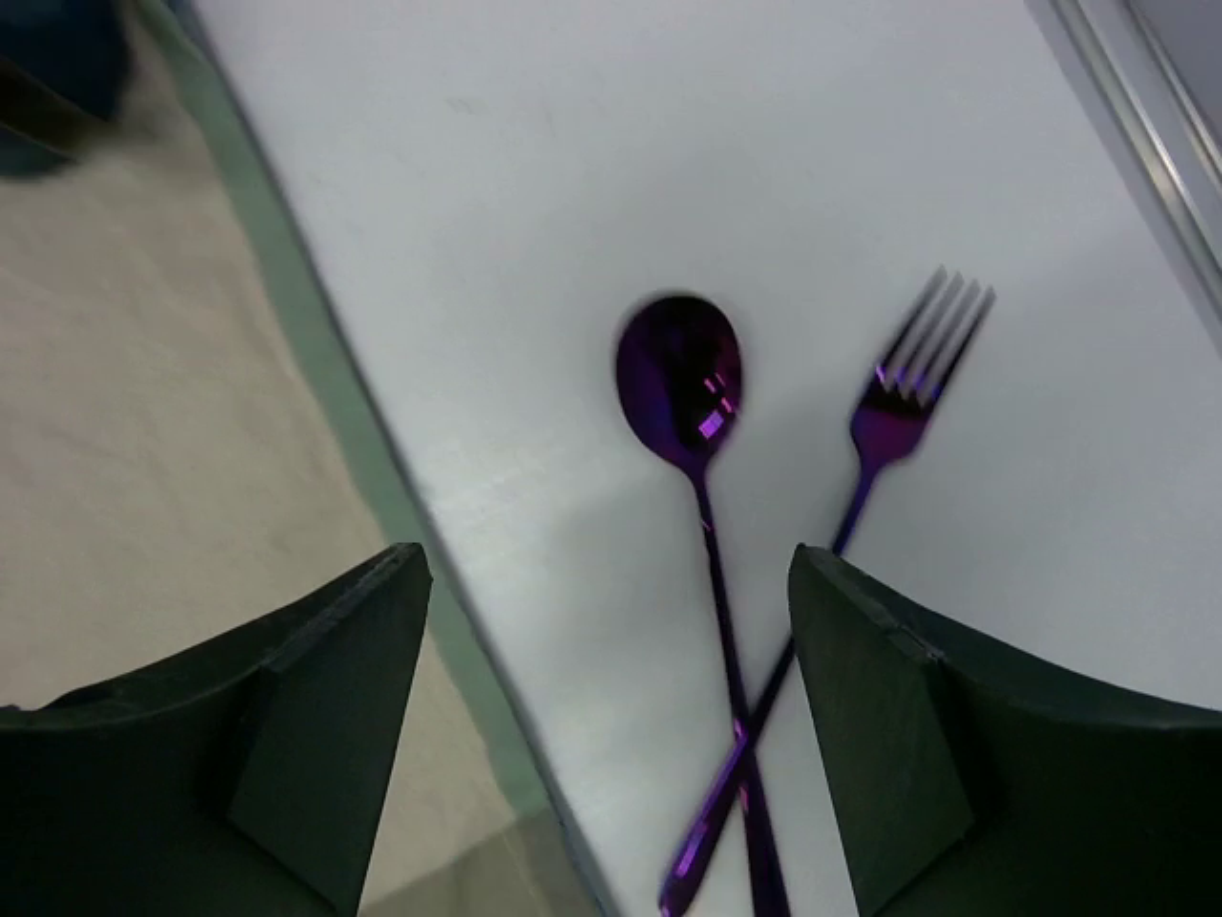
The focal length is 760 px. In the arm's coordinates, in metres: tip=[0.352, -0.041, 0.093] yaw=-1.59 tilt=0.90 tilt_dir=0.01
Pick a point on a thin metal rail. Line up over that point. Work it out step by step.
Thin metal rail: pixel (1140, 117)
Going straight down, the gripper lands at: (621, 533)
Gap right in the picture ≈ 0.172 m
Gap up in the picture ≈ 0.134 m
Picture right, in the arm's axes = (cos(yaw), sin(yaw)) = (cos(-1.59), sin(-1.59)) = (-0.019, -1.000)
Picture up, in the arm's axes = (-sin(yaw), cos(yaw)) = (1.000, -0.019)
Move = gap right × picture right + gap up × picture up = 0.172 × (-0.019, -1.000) + 0.134 × (1.000, -0.019) = (0.131, -0.175) m
Goal = tip + move = (0.352, -0.041) + (0.131, -0.175) = (0.483, -0.216) m
Distance to move = √(0.131² + (-0.175)²) = 0.219 m
Lined up to begin with (within 0.02 m)? 0.219 ≥ 0.02, so no
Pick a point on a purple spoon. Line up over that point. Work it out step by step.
Purple spoon: pixel (682, 373)
Going straight down, the gripper lands at: (621, 533)
Gap right in the picture ≈ 0.019 m
Gap up in the picture ≈ 0.047 m
Picture right, in the arm's axes = (cos(yaw), sin(yaw)) = (cos(-1.59), sin(-1.59)) = (-0.019, -1.000)
Picture up, in the arm's axes = (-sin(yaw), cos(yaw)) = (1.000, -0.019)
Move = gap right × picture right + gap up × picture up = 0.019 × (-0.019, -1.000) + 0.047 × (1.000, -0.019) = (0.047, -0.020) m
Goal = tip + move = (0.352, -0.041) + (0.047, -0.020) = (0.399, -0.061) m
Distance to move = √(0.047² + (-0.020)²) = 0.051 m
Lined up to begin with (within 0.02 m)? 0.051 ≥ 0.02, so no
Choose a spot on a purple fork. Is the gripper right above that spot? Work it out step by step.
Purple fork: pixel (917, 356)
Going straight down, the gripper lands at: (621, 533)
Gap right in the picture ≈ 0.094 m
Gap up in the picture ≈ 0.055 m
Picture right, in the arm's axes = (cos(yaw), sin(yaw)) = (cos(-1.59), sin(-1.59)) = (-0.019, -1.000)
Picture up, in the arm's axes = (-sin(yaw), cos(yaw)) = (1.000, -0.019)
Move = gap right × picture right + gap up × picture up = 0.094 × (-0.019, -1.000) + 0.055 × (1.000, -0.019) = (0.053, -0.095) m
Goal = tip + move = (0.352, -0.041) + (0.053, -0.095) = (0.405, -0.136) m
Distance to move = √(0.053² + (-0.095)²) = 0.109 m
Lined up (within 0.02 m)? 0.109 ≥ 0.02, so no
